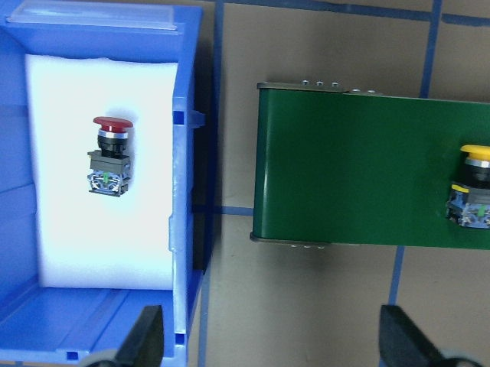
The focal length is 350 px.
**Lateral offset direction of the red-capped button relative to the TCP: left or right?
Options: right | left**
left

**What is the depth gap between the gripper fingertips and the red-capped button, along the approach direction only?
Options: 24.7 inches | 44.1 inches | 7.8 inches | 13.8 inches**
7.8 inches

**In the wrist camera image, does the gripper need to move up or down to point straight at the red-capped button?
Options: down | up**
up

